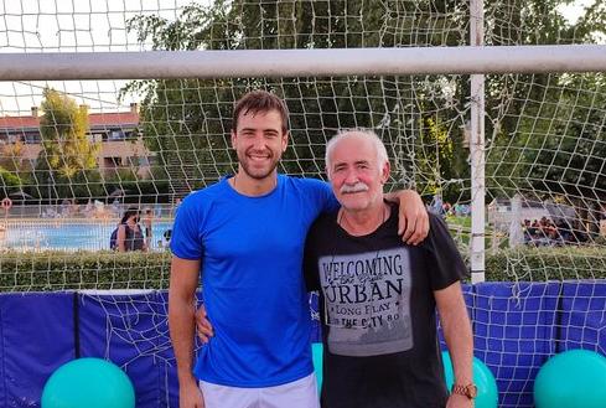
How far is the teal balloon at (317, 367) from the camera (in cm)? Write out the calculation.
Edge pixels: (318, 342), (318, 392)
Real span ≈ 31.6 cm
Apparent span = 392 − 342 = 50 px
Focal length ≈ 640 px
Distance from the camera = focal length × real span / apparent span = 640 × 31.6 / 50 = 404.5 cm
